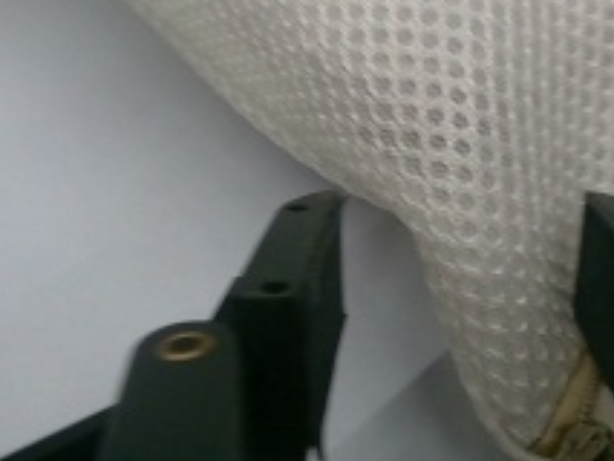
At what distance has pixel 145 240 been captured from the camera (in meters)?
0.16

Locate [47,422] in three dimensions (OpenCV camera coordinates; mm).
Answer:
(-51, 38, 135)

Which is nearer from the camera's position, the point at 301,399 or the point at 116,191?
the point at 301,399

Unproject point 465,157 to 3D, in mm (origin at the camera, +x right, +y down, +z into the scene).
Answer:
(25, -12, 96)

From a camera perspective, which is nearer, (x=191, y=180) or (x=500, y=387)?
(x=500, y=387)

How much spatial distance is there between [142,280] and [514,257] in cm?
9.1

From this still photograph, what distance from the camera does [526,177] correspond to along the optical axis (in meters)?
0.10

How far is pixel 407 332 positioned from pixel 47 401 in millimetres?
76

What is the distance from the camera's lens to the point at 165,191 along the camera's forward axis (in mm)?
168

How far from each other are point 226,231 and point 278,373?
84 millimetres

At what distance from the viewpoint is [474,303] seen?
96 millimetres

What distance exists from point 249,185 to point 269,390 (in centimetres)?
9.4

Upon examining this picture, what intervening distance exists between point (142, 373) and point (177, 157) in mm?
113

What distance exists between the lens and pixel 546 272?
0.326 feet

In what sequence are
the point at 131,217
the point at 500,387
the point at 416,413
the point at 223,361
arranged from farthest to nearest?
the point at 131,217 > the point at 416,413 > the point at 500,387 > the point at 223,361

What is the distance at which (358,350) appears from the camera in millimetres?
133

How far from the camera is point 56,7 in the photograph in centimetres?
22.5

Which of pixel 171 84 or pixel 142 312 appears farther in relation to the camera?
pixel 171 84

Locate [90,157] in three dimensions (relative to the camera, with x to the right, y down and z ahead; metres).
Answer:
(-0.058, -0.020, 0.180)

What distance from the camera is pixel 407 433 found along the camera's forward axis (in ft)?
0.40

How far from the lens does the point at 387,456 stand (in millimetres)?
120

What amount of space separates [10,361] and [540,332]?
4.41 inches

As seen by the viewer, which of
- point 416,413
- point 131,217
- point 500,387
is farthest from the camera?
point 131,217
